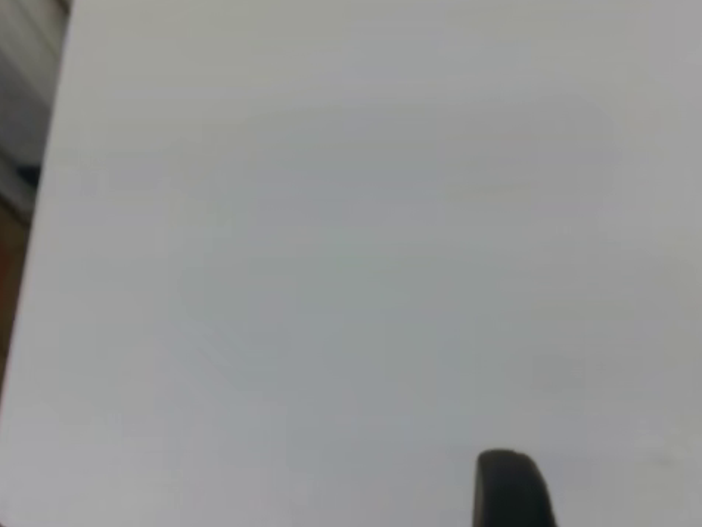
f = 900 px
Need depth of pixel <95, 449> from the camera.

57.9 centimetres

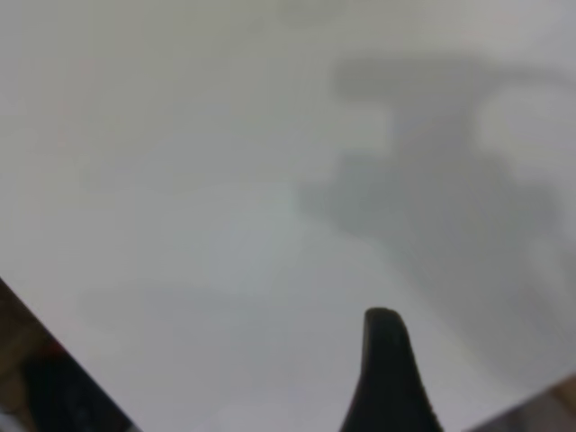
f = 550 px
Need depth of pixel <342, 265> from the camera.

40.0 centimetres

